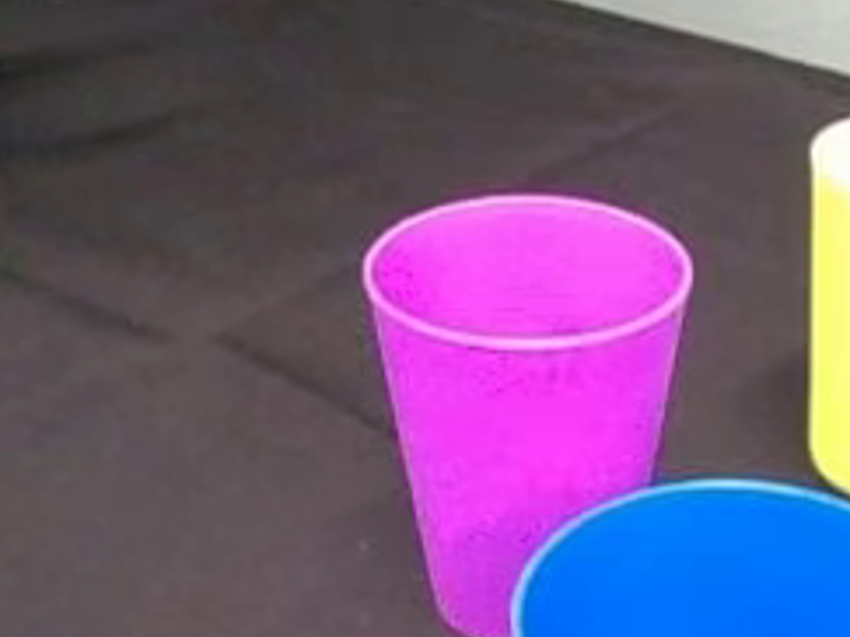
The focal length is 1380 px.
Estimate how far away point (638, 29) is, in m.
0.653
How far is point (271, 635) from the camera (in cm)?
30.0
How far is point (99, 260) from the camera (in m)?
0.444
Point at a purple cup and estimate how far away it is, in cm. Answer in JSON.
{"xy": [522, 309], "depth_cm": 30.5}
